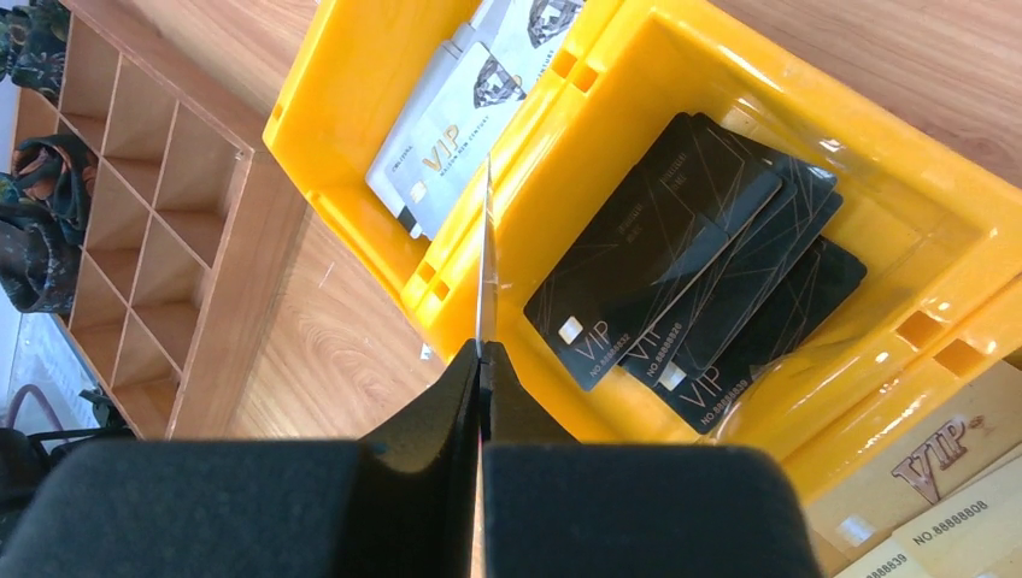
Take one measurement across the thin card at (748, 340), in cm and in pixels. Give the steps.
Actual span ≈ 8.8 cm
Endpoints: (675, 411), (844, 249)
Span in the image = √((844 − 675)² + (411 − 249)²) = 234 px
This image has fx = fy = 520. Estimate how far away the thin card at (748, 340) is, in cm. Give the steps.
Depth = focal length × actual span ÷ span in the image = 520 × 8.8 ÷ 234 = 19.6 cm
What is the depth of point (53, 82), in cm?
41.8
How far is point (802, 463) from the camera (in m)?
0.135
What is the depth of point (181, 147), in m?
0.349
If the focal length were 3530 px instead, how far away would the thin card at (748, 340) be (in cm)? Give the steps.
Depth = focal length × actual span ÷ span in the image = 3530 × 8.8 ÷ 234 = 132.8 cm
